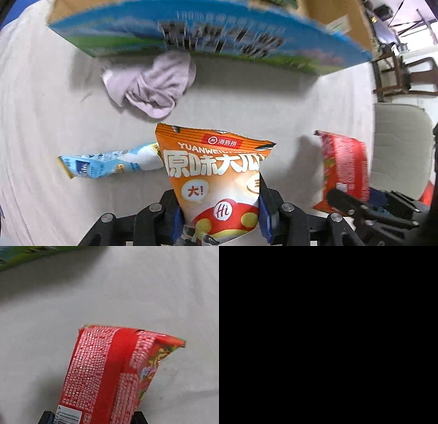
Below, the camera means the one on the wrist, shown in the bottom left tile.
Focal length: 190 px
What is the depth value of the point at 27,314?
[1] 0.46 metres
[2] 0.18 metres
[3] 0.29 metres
[2]
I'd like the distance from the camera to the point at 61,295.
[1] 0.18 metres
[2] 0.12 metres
[1]
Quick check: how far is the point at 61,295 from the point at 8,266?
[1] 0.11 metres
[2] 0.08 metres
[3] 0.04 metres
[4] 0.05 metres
[2]
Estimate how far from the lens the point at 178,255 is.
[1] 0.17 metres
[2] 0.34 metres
[1]
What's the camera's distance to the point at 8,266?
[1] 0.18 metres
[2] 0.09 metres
[1]
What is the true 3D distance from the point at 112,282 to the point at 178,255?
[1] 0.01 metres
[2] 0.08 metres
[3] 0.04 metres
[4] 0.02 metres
[2]
